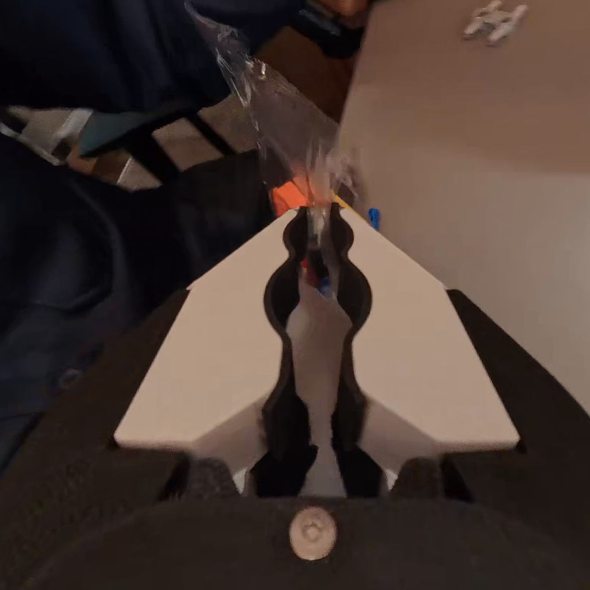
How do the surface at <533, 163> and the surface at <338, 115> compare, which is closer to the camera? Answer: The surface at <533, 163>
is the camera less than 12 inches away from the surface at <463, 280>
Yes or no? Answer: Yes
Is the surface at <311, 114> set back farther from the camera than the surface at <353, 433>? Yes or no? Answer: Yes
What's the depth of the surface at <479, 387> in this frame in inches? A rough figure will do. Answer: 3 inches
